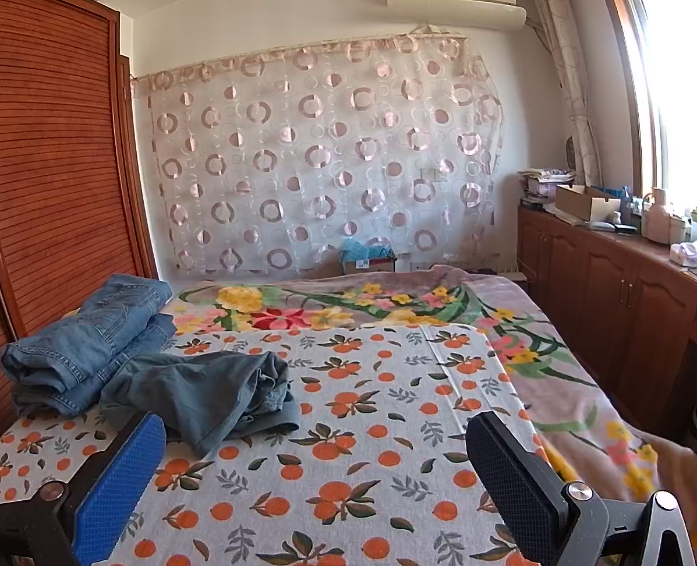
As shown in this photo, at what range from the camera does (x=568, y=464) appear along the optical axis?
51.1cm

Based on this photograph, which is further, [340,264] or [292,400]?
[340,264]

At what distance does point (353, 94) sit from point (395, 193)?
63.9cm

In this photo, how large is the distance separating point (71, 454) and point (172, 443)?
4.31 inches

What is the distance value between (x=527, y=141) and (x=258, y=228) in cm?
177.5

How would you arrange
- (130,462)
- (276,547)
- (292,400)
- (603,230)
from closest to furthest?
(130,462) → (276,547) → (292,400) → (603,230)

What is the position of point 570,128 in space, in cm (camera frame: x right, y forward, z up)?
(148.0, 189.4, 103.9)

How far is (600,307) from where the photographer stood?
1331 millimetres

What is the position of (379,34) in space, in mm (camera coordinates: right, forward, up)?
(225, 1787, 1498)

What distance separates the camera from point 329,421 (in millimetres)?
299

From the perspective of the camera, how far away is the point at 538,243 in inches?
75.64

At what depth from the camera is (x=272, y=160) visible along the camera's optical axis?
200.5 cm

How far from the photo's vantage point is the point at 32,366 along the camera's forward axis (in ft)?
0.89

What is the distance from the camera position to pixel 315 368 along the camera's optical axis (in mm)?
390

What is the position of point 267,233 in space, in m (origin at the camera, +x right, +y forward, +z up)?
(-0.484, 2.128, 0.305)

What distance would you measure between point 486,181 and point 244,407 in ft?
6.84

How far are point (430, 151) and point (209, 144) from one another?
1.31 metres

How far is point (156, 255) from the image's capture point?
2162mm

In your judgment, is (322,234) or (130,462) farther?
(322,234)

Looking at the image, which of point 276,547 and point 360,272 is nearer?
point 276,547

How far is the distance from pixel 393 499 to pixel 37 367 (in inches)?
14.86

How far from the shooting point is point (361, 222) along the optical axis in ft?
6.93

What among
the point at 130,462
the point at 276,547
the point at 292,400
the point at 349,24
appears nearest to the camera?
the point at 130,462
